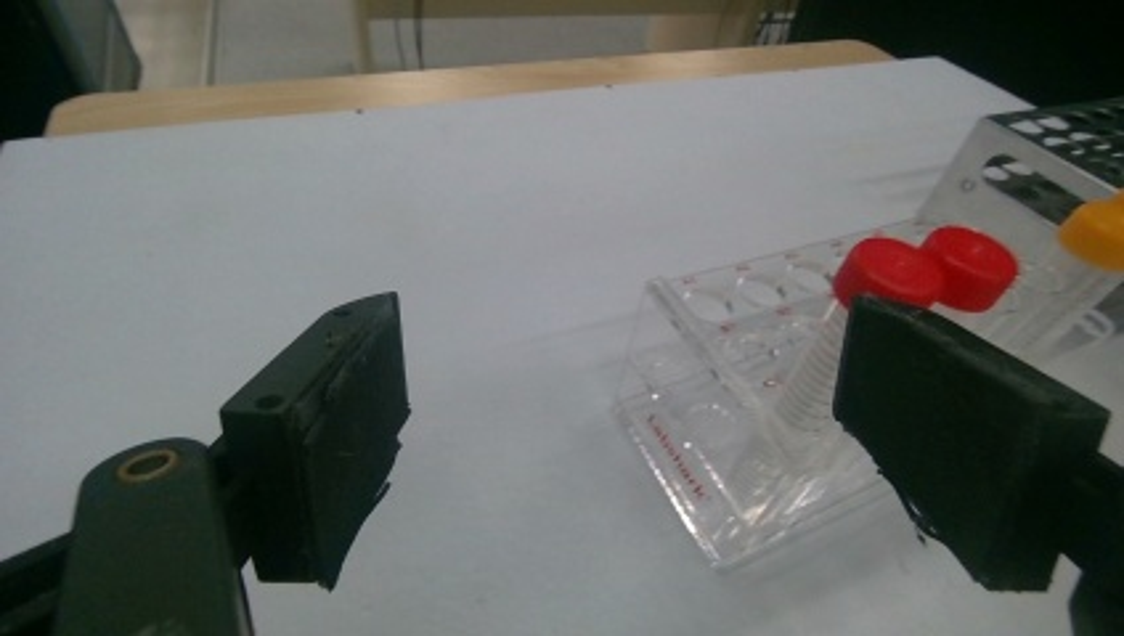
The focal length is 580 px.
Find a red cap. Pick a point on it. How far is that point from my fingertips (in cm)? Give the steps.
Where the fingertips would meet: pixel (612, 328), depth ≈ 11.2 cm
Red cap: pixel (976, 261), depth ≈ 13.2 cm
Ahead = object depth − fingertip depth = 13.2 − 11.2 = 2.0 cm
Right of the fingertips ≈ 8.6 cm
Down from the fingertips ≈ -1.5 cm
Distance = √(ahead² + right² + down²) = √(2.0² + 8.6² + (-1.5)²) = 9.0 cm
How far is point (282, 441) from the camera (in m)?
0.063
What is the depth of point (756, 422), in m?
0.165
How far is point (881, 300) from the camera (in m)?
0.093
